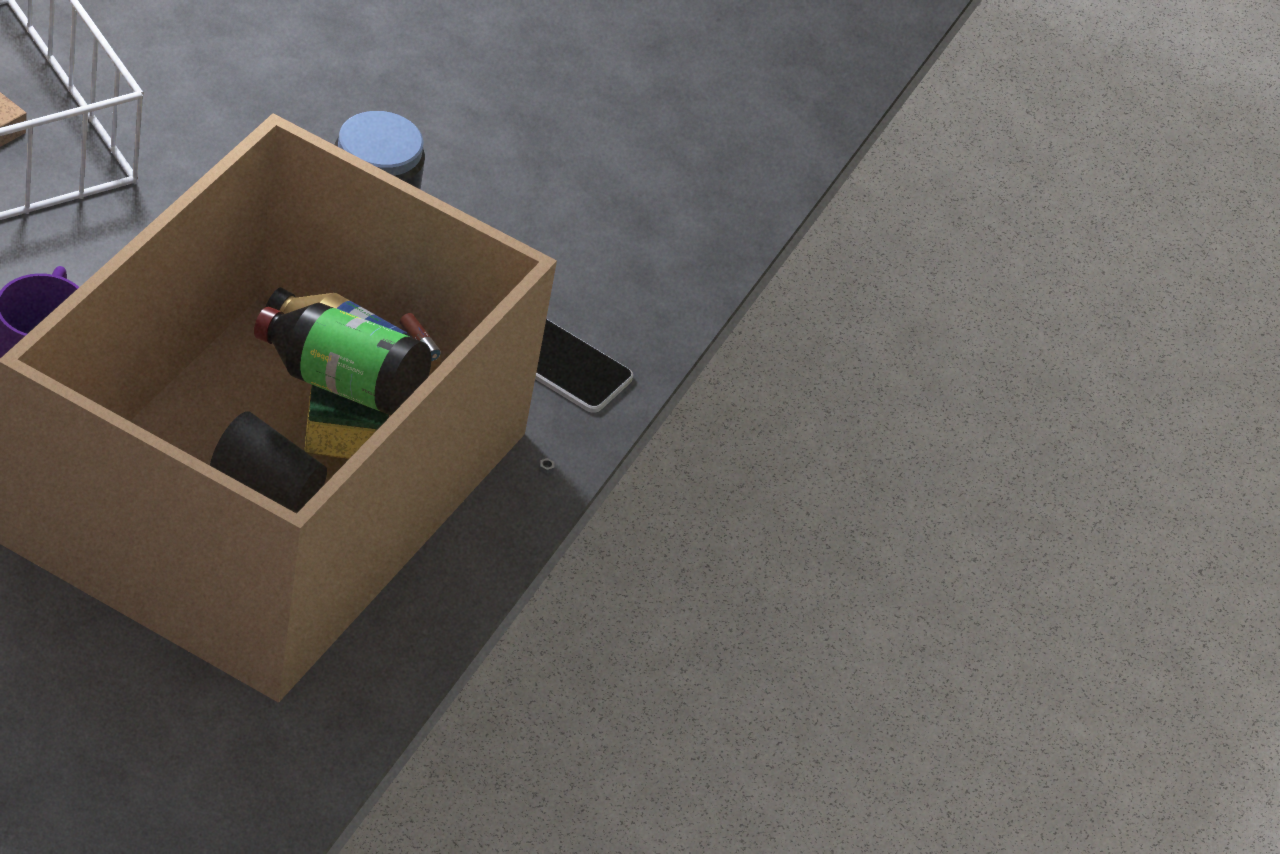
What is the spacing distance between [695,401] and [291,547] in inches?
55.68

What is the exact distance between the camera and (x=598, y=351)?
3.390 meters

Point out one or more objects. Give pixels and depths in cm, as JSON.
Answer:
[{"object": "battery", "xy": [419, 333], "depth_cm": 317.5}, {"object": "cup", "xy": [268, 462], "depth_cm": 315.7}]

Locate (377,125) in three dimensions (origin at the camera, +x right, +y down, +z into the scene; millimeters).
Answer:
(-247, -284, 3403)

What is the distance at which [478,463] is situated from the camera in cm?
323.0

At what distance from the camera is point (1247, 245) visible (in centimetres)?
462.8

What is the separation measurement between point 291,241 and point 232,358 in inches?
4.77

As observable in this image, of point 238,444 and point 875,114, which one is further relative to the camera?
point 875,114

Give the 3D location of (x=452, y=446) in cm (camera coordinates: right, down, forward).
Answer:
(-16.3, 1.7, 314.2)

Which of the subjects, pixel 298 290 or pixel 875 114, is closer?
pixel 298 290

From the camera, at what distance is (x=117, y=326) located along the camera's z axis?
312.4 cm

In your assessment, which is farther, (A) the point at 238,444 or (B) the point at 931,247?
(B) the point at 931,247

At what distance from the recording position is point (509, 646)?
13.031 feet

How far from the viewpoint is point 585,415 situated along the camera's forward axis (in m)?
3.341

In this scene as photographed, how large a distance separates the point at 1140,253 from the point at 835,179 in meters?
1.056

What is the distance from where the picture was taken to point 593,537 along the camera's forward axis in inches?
161.56

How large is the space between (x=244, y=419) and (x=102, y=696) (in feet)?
0.966

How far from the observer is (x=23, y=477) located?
305.0 centimetres
